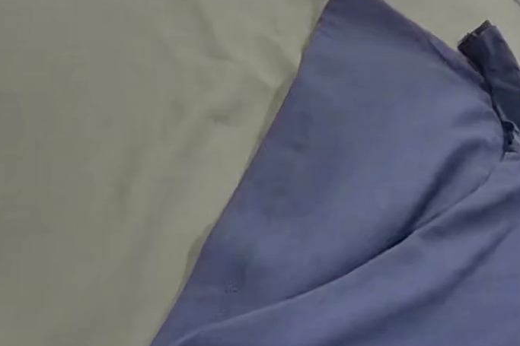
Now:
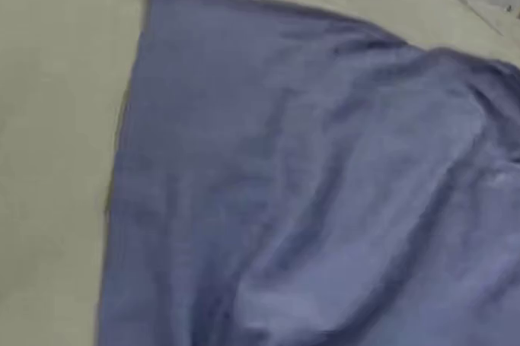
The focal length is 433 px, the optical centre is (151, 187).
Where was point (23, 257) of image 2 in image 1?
out of view
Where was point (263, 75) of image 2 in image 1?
[305, 88]
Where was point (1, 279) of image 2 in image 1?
out of view
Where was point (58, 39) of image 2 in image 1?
[31, 23]
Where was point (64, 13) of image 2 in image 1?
out of view
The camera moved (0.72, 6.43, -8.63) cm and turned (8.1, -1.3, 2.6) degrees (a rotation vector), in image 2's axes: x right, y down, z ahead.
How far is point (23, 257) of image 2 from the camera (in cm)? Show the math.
Same point in image 1: out of view, so can't triangulate
Depth ≈ 20.9 cm
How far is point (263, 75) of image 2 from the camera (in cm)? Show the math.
Same point in image 1: (305, 88)
Lens distortion: too large to triangulate
Depth ≈ 35.0 cm
